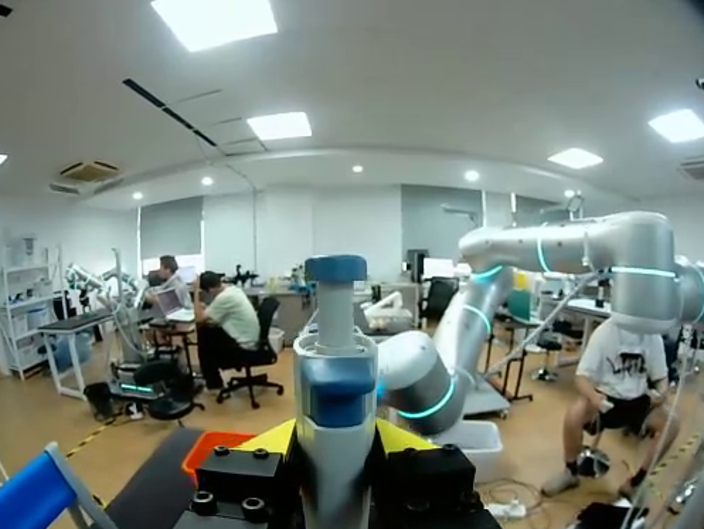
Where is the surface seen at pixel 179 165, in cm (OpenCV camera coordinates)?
(-235.1, -147.7, 355.0)

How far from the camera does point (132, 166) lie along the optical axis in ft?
10.303

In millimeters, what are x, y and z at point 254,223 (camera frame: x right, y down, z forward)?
(-1722, -767, 5157)

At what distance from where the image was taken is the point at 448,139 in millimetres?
3355

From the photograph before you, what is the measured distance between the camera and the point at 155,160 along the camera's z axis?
320.2 cm

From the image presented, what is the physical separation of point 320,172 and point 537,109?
3251 millimetres

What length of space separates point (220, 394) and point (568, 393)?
10.890 feet

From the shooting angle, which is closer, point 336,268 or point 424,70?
point 336,268

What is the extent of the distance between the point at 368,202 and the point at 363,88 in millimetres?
3102

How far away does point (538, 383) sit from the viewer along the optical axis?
8.249 feet

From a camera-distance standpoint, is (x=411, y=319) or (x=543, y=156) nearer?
(x=411, y=319)

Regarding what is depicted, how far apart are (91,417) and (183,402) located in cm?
123.5

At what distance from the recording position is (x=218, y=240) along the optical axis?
201.40 inches

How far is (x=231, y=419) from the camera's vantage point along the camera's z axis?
1.946 metres

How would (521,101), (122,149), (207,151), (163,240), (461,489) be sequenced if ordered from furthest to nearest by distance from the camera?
(163,240)
(207,151)
(122,149)
(521,101)
(461,489)

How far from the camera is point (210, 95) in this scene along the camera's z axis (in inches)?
81.17

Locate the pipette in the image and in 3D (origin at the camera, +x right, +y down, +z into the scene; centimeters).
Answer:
(337, 478), at (-0.3, 6.2, 7.2)

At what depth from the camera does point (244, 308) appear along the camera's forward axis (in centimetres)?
235.7
